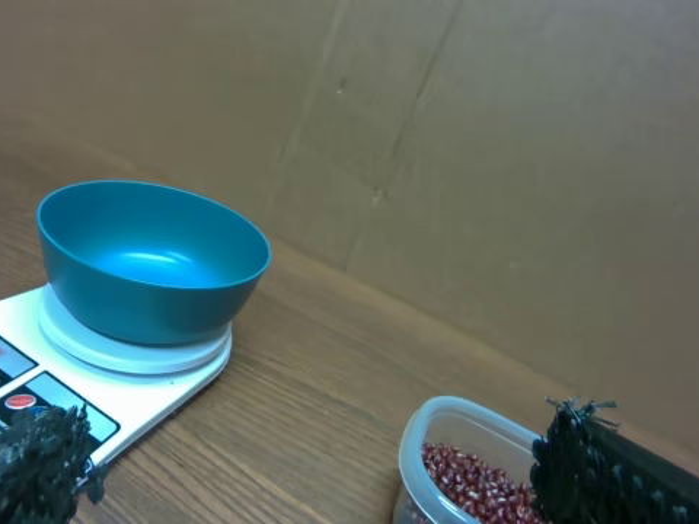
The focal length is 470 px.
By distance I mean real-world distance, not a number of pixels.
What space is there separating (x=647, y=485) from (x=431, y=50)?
574mm

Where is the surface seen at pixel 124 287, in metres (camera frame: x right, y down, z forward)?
(-0.135, 0.015, 0.276)

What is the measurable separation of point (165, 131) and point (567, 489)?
2.416 ft

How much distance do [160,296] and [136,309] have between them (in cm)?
1.9

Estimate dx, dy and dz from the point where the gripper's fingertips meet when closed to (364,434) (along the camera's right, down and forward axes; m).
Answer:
(0.018, 0.105, 0.289)

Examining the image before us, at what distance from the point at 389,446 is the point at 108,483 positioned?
0.689ft

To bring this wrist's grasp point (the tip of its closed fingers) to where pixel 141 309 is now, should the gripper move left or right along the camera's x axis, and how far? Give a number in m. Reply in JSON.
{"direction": "left", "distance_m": 0.122}

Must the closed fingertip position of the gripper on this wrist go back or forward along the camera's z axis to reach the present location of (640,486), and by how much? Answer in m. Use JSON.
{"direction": "back", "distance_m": 0.024}

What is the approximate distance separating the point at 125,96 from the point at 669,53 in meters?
0.71

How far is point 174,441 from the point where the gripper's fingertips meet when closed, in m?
0.25

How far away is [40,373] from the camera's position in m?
0.28

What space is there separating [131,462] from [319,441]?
0.14 m

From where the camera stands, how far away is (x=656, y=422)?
1.911ft

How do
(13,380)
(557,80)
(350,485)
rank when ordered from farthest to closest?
1. (557,80)
2. (350,485)
3. (13,380)

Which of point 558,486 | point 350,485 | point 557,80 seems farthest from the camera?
point 557,80

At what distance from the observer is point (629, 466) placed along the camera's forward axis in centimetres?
7.4

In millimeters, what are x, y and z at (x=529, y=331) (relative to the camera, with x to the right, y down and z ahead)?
(224, 86, 606)

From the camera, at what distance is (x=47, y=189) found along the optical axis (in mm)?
548

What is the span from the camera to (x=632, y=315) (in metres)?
0.56

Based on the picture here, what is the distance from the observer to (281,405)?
37.6 centimetres

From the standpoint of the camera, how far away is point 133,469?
10.92 inches

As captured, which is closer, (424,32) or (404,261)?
(424,32)

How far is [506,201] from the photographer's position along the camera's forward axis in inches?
22.82

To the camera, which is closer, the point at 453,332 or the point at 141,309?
the point at 141,309

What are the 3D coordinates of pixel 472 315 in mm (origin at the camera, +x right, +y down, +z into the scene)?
(158, 69, 624)

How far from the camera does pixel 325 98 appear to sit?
0.62 meters

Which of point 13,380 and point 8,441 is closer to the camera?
point 8,441
